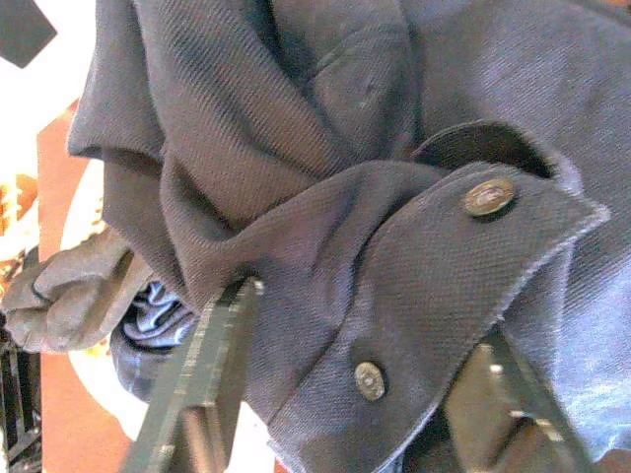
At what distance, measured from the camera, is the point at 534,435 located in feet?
0.214

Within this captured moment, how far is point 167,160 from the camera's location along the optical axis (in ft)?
0.370

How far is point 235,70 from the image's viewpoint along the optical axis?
0.109 meters

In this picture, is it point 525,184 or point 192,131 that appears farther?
point 192,131

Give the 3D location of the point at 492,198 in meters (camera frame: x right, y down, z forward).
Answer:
(0.035, -0.007, 0.081)

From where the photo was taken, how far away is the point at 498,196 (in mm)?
80

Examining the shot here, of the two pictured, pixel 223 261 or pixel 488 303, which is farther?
pixel 223 261

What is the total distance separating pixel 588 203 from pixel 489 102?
0.197ft

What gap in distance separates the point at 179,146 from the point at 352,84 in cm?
5.3

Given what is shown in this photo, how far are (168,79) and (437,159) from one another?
0.077 meters

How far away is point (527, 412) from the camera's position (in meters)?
0.066

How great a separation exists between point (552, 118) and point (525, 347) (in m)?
0.070

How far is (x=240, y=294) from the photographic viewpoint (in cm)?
9.7

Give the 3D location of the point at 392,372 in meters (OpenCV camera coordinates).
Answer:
(0.017, 0.032, 0.093)

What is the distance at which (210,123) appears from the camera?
110mm

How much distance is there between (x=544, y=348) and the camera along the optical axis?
0.081m

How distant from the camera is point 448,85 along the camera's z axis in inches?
4.88

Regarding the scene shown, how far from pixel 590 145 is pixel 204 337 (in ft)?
0.363

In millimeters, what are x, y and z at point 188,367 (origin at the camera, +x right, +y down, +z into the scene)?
(-23, 23, 70)

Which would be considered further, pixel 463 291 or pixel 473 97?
pixel 473 97
